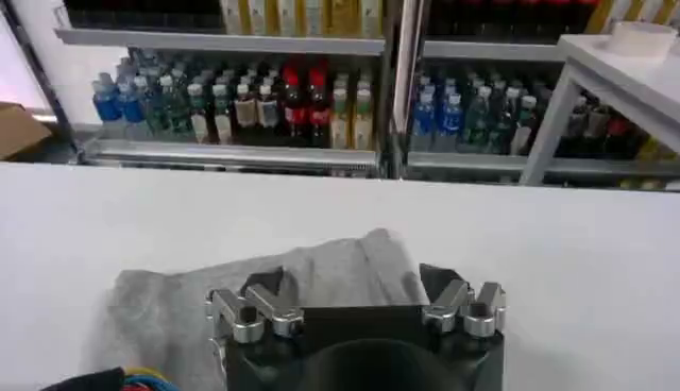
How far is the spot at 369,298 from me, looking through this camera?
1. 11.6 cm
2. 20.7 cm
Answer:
2
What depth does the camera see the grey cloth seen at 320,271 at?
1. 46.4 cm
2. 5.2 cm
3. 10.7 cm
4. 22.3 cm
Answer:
4
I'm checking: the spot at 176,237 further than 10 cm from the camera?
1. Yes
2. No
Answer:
1
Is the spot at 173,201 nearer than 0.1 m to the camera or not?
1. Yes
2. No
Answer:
2
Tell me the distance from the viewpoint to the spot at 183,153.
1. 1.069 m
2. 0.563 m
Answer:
1
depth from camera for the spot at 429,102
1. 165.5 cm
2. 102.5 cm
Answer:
2
